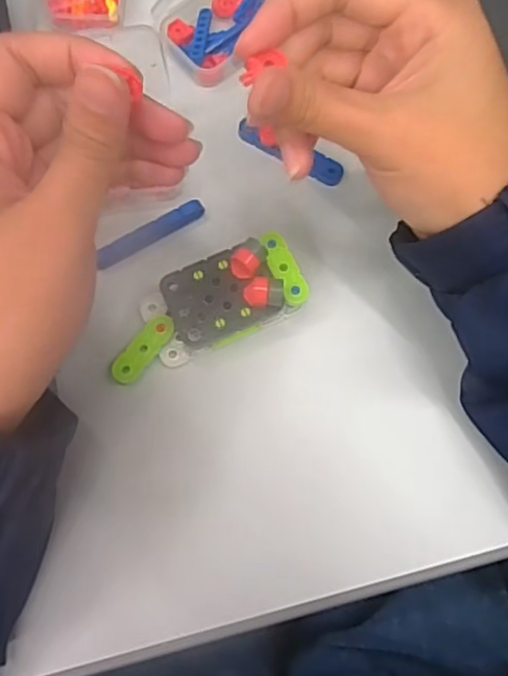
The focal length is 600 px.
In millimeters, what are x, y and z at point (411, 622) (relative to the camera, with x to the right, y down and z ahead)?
(103, 186, 414)

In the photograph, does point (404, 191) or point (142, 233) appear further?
point (142, 233)

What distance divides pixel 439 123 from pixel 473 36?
30mm

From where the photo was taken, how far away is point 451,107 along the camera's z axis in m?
0.197

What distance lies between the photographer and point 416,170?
0.206m

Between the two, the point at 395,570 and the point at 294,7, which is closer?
the point at 294,7

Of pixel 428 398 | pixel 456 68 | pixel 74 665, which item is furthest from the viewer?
pixel 428 398

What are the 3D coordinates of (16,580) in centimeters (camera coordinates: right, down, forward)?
(-8.5, 8.6, 21.8)

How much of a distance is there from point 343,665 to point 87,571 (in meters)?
0.227

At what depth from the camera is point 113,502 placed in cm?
28.0

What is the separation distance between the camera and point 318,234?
0.311m

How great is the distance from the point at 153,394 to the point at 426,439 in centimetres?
13.1

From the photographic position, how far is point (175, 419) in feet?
0.948

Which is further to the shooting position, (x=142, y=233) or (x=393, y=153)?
(x=142, y=233)

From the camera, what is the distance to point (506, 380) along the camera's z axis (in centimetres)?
23.8

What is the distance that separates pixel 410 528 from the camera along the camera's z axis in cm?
28.6

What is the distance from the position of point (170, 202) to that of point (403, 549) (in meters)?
0.203

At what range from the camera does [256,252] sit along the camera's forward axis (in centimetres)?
26.8

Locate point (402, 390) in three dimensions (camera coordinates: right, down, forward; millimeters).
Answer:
(71, 24, 296)

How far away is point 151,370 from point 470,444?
155 millimetres

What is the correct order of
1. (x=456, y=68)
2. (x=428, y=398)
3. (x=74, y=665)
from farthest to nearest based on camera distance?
(x=428, y=398)
(x=74, y=665)
(x=456, y=68)

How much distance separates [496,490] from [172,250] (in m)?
0.193

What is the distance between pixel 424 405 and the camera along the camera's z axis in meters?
0.295
